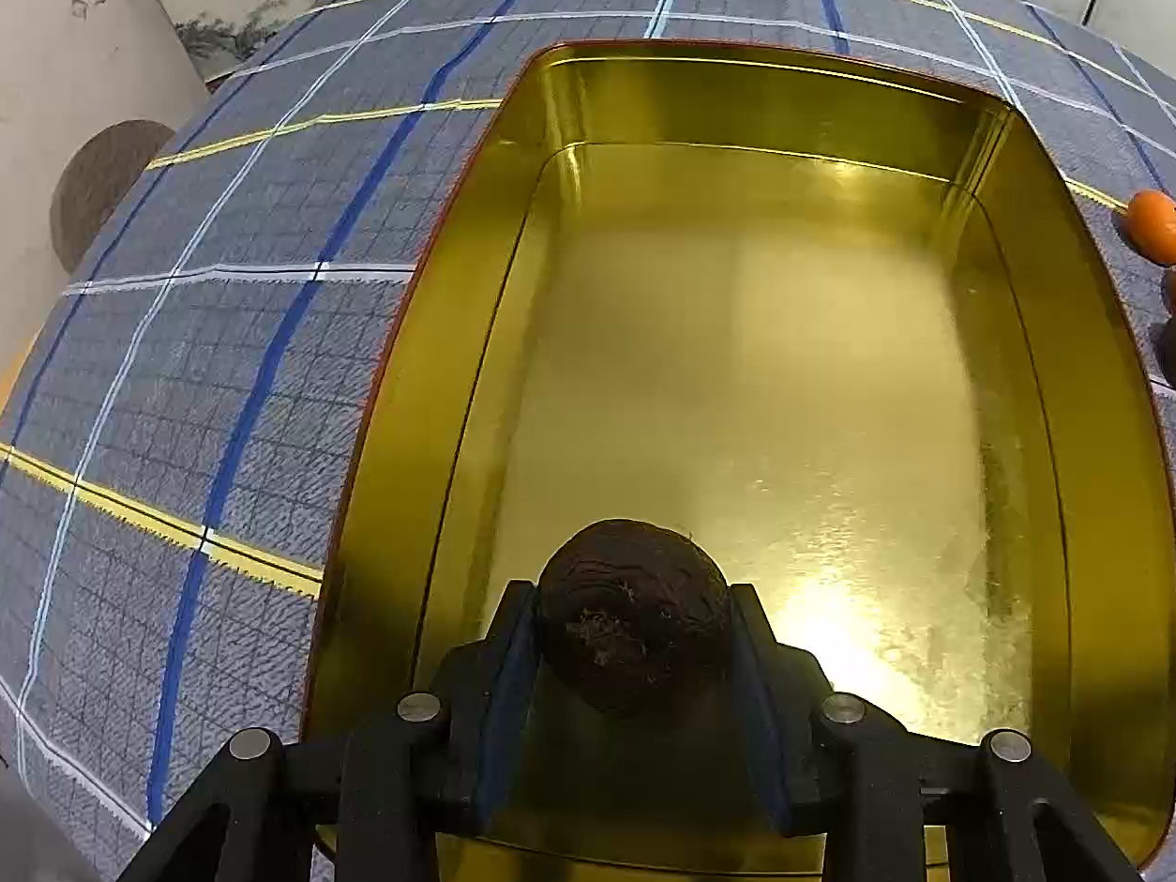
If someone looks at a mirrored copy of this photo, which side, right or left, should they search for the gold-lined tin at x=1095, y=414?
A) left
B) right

A)

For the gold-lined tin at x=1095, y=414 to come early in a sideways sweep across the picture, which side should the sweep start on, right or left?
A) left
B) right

B)

